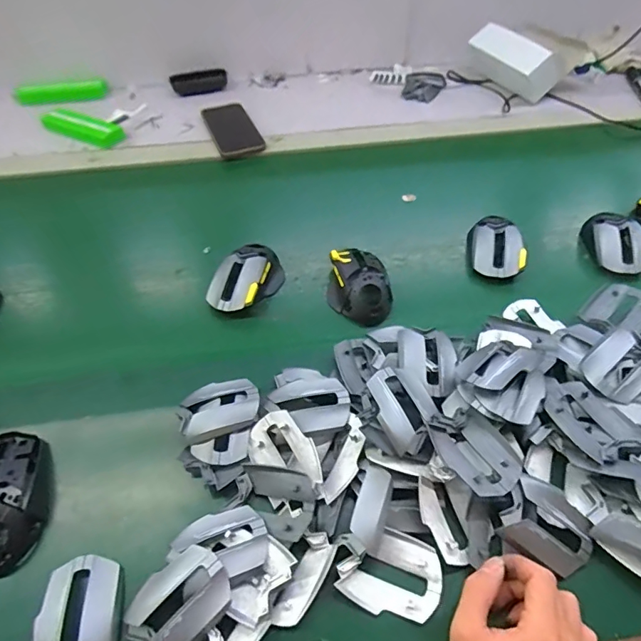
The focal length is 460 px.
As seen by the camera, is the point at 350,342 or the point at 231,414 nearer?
the point at 231,414

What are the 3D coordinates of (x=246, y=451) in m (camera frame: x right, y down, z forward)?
(-0.068, 0.121, 0.427)

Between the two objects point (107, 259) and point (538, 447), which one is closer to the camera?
point (538, 447)

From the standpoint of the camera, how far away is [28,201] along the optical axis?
74.4 centimetres

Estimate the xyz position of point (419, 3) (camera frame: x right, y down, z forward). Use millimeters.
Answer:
(230, -732, 1065)

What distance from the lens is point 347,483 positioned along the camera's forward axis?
40.7 centimetres

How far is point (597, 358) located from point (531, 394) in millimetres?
84

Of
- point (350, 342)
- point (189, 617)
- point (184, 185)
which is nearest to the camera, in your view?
point (189, 617)

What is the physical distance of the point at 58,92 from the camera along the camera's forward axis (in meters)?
0.868

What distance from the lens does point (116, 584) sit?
1.220ft

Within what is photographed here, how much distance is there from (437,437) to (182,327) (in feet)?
1.068

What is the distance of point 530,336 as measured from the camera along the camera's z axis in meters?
0.496

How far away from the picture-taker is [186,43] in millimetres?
741

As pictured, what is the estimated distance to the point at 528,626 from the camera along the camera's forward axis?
315 mm

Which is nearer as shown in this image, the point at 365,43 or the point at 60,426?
the point at 60,426

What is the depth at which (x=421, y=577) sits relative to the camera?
14.69 inches

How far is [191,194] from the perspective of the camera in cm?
78.6

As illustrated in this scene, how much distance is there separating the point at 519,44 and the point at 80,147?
75.0 cm

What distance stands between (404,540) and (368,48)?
108.0 cm

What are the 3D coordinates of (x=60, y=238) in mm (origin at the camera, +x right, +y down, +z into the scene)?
(-472, -148, 837)

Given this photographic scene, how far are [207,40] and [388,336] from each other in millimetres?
619

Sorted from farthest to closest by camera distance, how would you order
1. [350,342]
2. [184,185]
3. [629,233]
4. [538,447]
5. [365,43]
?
[365,43] → [184,185] → [629,233] → [350,342] → [538,447]

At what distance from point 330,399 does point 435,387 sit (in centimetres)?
10.5
